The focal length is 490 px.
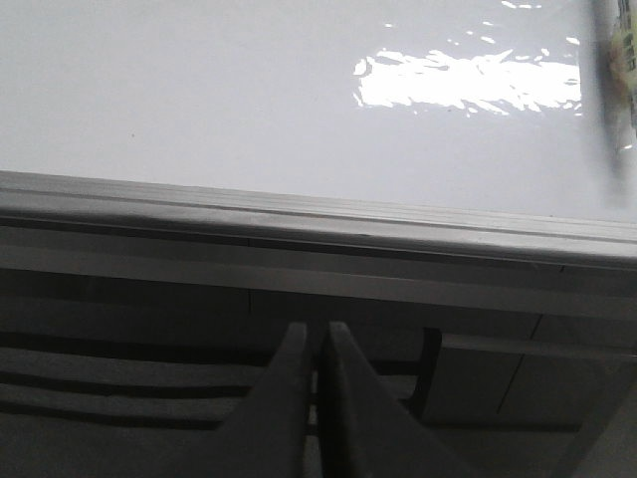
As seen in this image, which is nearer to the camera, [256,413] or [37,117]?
[256,413]

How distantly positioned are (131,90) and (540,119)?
209 mm

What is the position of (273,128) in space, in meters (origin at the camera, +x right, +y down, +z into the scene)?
(-0.023, -0.046, 0.251)

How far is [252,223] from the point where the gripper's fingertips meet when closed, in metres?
0.130

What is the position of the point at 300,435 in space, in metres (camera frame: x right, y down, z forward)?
(-0.003, 0.031, 0.070)

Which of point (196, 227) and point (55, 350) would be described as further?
point (55, 350)

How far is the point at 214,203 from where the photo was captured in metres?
0.241

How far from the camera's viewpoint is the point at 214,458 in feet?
0.208

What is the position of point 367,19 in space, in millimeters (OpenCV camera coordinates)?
(26, -105, 260)

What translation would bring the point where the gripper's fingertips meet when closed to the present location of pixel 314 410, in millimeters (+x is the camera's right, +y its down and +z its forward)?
(-1, 15, 7)

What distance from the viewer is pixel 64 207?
0.238 m

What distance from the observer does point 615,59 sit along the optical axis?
24.9cm

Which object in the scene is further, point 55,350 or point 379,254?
point 55,350

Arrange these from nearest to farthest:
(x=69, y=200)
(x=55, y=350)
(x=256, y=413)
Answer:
(x=256, y=413) → (x=69, y=200) → (x=55, y=350)

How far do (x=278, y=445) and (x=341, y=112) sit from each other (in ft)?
0.672

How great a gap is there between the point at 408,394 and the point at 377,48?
0.255m

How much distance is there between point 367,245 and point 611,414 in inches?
11.00

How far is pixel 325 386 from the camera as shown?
9.6 centimetres

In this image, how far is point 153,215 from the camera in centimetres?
23.8

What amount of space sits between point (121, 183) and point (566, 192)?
220 millimetres

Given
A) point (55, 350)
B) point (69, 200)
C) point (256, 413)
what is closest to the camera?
point (256, 413)

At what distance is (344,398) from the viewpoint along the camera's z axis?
0.265ft

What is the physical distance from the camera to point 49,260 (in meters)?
0.282

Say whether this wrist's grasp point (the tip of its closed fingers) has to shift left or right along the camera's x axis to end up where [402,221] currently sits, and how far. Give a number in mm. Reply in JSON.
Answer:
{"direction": "right", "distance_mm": 41}

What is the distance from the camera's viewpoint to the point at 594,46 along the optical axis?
0.841ft

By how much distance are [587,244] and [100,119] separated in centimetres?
24.8

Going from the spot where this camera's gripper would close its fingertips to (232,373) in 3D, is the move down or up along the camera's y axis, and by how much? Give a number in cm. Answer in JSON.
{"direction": "down", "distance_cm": 8.4}
